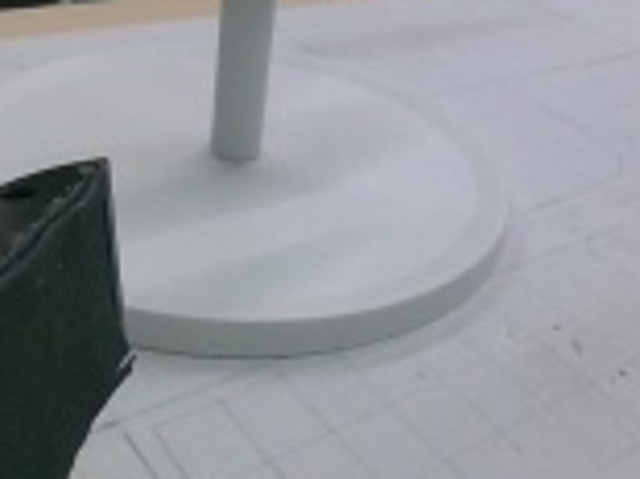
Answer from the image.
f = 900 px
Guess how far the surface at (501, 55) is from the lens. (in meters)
0.495

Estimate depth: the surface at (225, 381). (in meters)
0.252

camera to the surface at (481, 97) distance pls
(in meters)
0.438

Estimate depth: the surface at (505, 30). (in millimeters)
533

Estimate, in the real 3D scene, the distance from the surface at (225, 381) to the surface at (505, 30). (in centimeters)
35.5

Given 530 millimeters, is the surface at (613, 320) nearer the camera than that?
yes

